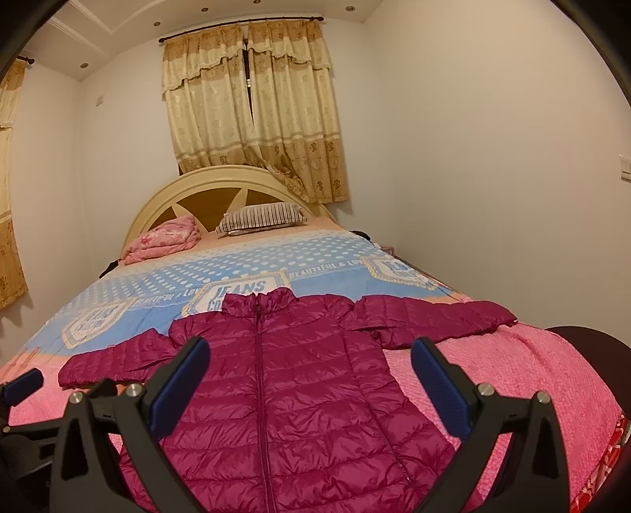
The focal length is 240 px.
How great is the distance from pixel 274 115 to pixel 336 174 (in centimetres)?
74.7

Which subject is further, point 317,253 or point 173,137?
point 173,137

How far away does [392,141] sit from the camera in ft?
6.119

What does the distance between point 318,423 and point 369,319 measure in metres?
0.241

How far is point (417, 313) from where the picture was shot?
447mm

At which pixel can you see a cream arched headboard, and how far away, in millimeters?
(205, 177), 1754 millimeters

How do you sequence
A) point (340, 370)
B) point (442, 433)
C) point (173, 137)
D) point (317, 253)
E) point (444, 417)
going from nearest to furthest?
1. point (444, 417)
2. point (442, 433)
3. point (340, 370)
4. point (317, 253)
5. point (173, 137)

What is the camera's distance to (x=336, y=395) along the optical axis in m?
0.296

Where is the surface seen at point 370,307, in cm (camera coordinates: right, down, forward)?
(12.9, 8.1, 48.3)

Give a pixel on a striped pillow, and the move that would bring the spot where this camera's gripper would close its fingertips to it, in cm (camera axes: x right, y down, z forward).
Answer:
[261,217], offset (-32.9, -38.9, 151.0)

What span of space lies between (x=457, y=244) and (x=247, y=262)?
1.353 meters

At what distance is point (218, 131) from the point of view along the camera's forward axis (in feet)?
5.540

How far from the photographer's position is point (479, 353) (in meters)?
0.320

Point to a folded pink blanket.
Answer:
[165,236]

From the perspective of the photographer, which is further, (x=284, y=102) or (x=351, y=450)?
(x=284, y=102)

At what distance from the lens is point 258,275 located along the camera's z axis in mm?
849

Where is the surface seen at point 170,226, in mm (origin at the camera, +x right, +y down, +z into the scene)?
(-1048, -315, 1605)

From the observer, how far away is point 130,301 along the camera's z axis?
729 mm

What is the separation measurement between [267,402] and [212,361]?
0.156 metres

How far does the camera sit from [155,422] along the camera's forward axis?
2.24 inches
